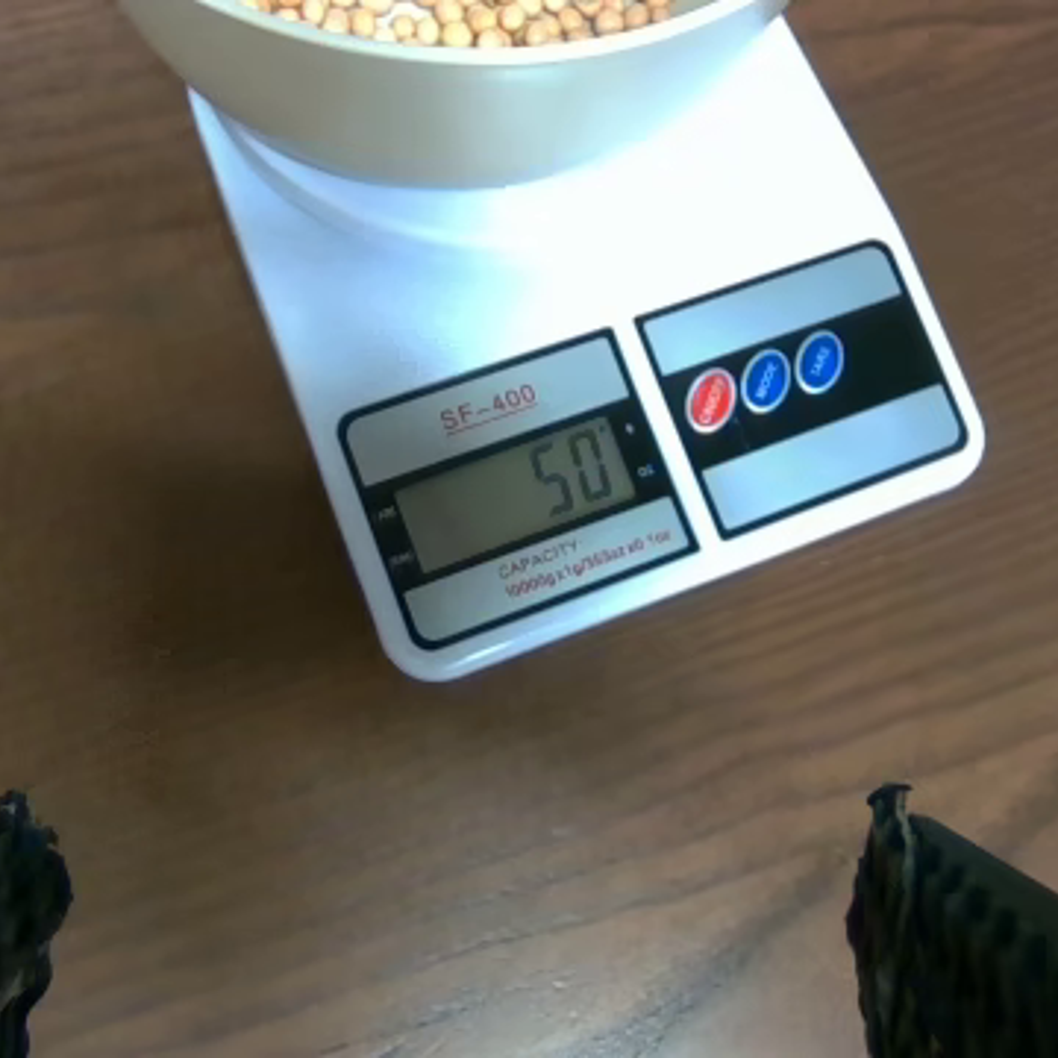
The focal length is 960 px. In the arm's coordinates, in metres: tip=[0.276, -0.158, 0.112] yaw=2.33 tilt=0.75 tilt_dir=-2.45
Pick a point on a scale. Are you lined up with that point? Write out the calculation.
Scale: at (618, 357)
Where the gripper would land, going straight down: (425, 842)
Error right in the picture ~ 0.041 m
Error up in the picture ~ 0.107 m
Picture right, in the arm's axes = (cos(yaw), sin(yaw)) = (cos(2.33), sin(2.33)) = (-0.688, 0.725)
Picture up, in the arm's axes = (-sin(yaw), cos(yaw)) = (-0.725, -0.688)
Move = error right * picture right + error up * picture up = 0.041 * (-0.688, 0.725) + 0.107 * (-0.725, -0.688) = (-0.106, -0.044) m
New position = tip + move = (0.276, -0.158) + (-0.106, -0.044) = (0.170, -0.202) m
Length of the move = sqrt((-0.106)**2 + (-0.044)**2) = 0.115 m
Lined up (within 0.02 m)? 0.115 >= 0.02, so no
